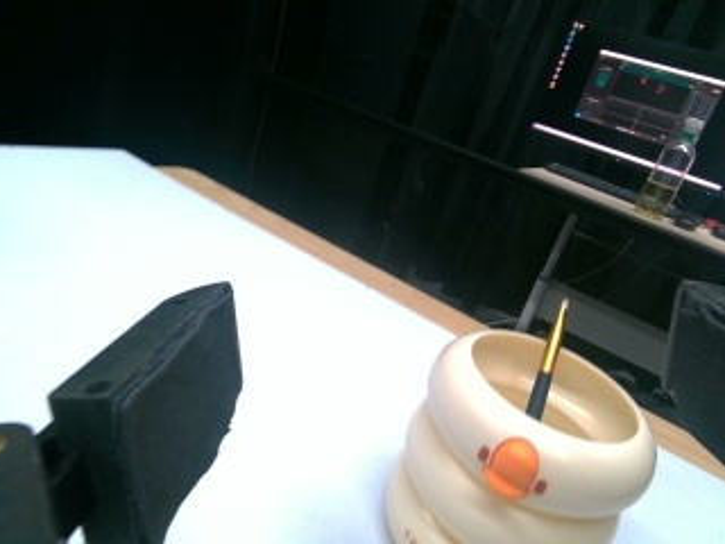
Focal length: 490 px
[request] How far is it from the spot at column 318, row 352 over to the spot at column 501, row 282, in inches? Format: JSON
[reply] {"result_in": 71.7}
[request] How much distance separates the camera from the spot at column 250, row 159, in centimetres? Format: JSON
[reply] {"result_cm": 159.9}
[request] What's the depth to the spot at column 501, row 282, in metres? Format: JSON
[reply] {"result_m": 2.076}
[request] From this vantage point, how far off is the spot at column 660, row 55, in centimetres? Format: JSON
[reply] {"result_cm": 136.3}
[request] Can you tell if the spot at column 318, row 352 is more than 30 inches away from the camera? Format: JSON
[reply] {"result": false}
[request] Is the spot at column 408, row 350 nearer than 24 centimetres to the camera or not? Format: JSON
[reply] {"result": false}
